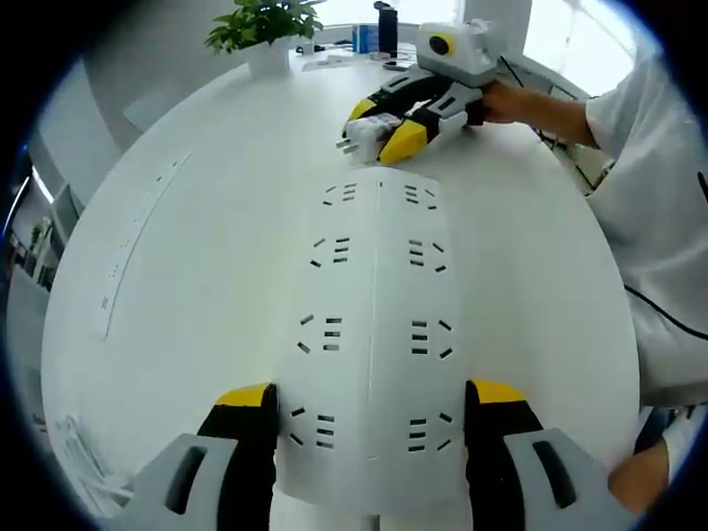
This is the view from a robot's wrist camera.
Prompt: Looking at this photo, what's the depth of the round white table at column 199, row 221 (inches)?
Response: The depth is 7.1in.

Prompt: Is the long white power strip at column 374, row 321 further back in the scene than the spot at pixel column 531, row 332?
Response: No

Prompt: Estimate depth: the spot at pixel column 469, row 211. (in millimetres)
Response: 175mm from the camera.

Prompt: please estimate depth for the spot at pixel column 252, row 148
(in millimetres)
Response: I'd say 233mm.

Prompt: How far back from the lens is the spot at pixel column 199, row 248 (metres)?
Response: The spot at pixel column 199, row 248 sits about 0.166m away.

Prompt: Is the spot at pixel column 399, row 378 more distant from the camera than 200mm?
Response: No

